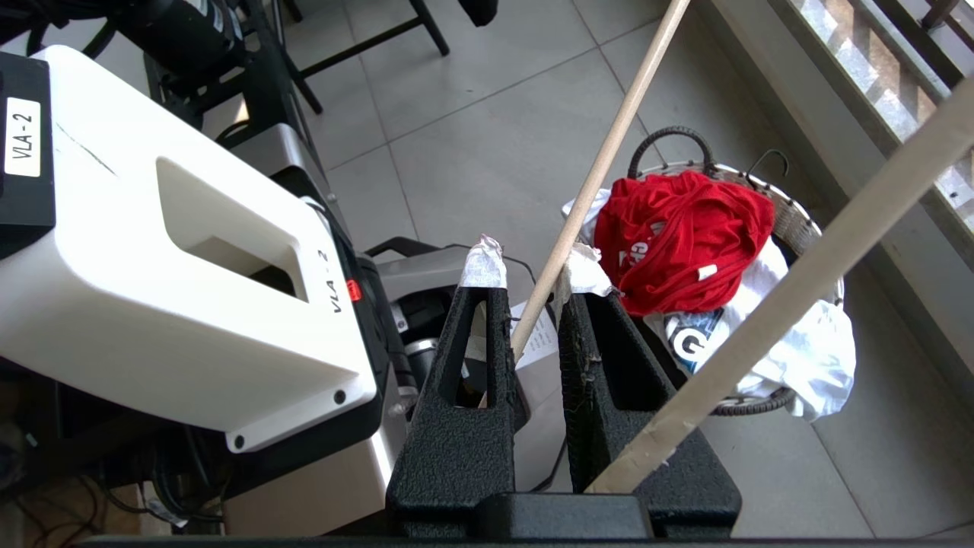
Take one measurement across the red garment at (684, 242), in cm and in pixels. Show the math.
Physical span ≈ 19.8 cm
Edges: (681, 174), (688, 311)
Span in pixels = √((688 − 681)² + (311 − 174)²) = 137 px
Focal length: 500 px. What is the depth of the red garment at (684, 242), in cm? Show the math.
Distance from the camera = focal length × physical span / span in pixels = 500 × 19.8 / 137 = 72.3 cm
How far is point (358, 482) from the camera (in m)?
0.38
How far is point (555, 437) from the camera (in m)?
0.81
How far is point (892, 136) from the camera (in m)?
0.78
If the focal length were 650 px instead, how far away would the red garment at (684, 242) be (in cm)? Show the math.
Distance from the camera = focal length × physical span / span in pixels = 650 × 19.8 / 137 = 93.9 cm
